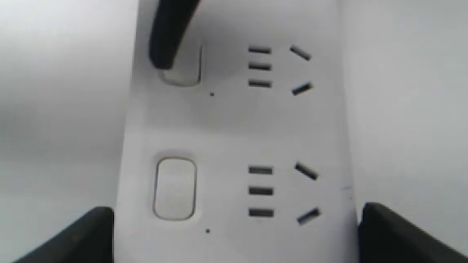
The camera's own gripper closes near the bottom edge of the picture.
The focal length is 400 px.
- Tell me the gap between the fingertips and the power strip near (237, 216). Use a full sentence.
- From the fingertips, the distance to the power strip near (237, 216) comes to 11mm.
